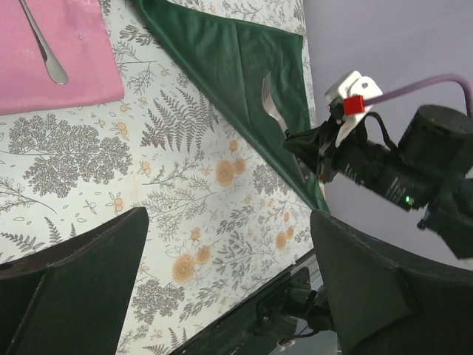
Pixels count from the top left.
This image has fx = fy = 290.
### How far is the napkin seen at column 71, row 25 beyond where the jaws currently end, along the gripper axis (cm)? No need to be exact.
About 26 cm along the axis.

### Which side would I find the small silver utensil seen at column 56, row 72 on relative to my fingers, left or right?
From what I can see, left.

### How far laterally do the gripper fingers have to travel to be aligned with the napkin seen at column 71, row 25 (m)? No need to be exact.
Maybe 0.18 m left.

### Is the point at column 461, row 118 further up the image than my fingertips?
Yes.

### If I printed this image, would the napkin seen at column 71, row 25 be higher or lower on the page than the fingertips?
In the image, the napkin seen at column 71, row 25 appears higher than the fingertips.

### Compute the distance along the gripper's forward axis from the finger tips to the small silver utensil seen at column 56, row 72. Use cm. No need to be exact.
Roughly 21 cm ahead of the tips.

